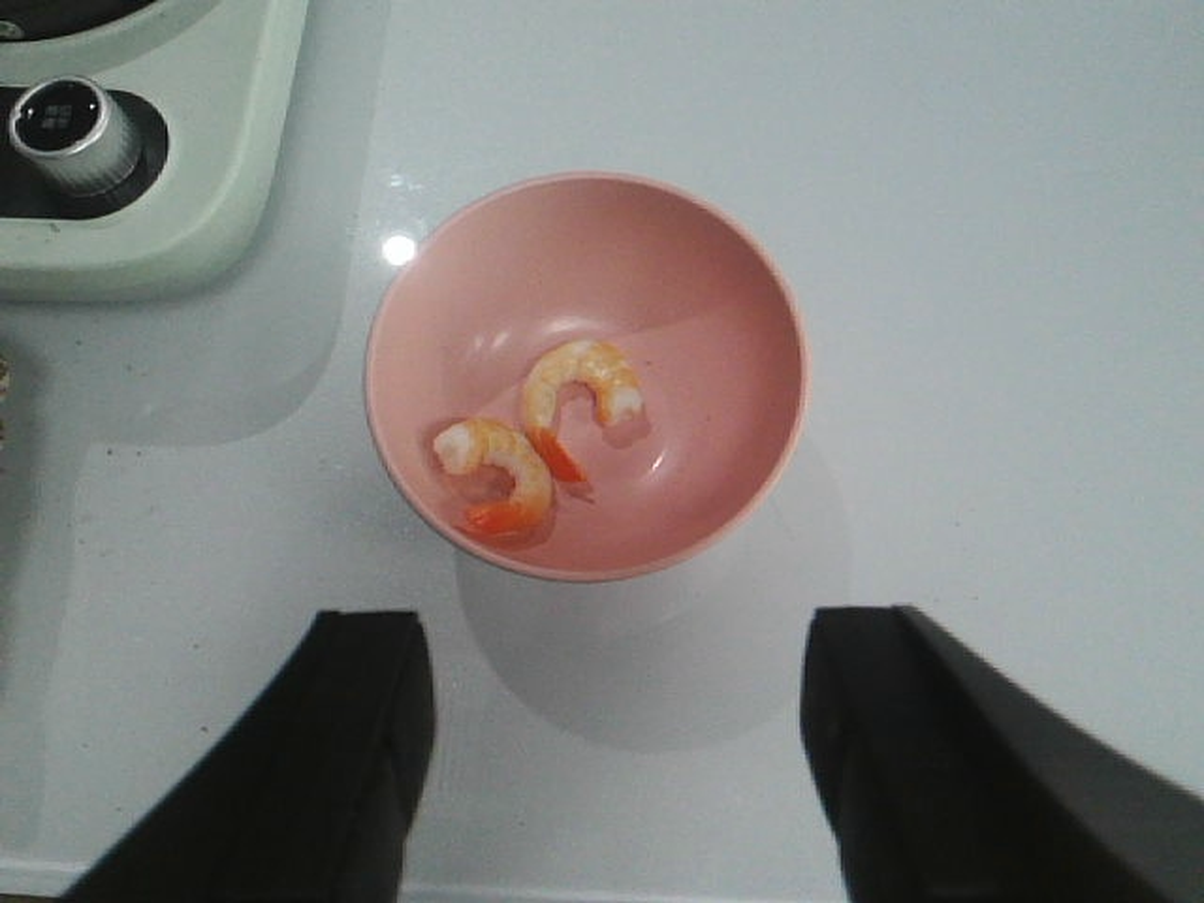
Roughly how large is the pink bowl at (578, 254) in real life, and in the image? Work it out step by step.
Real span ≈ 13.5 cm
Edges: (435, 528), (735, 228)
Span in pixels = √((735 − 435)² + (528 − 228)²) = 424 px
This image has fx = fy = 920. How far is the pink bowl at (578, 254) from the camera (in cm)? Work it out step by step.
Distance = focal length × real span / span in pixels = 920 × 13.5 / 424 = 29.3 cm
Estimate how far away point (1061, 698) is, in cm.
30.6
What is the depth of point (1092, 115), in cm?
38.5
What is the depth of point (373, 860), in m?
0.087
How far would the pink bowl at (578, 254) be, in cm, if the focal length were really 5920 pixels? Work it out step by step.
Distance = focal length × real span / span in pixels = 5920 × 13.5 / 424 = 188.5 cm
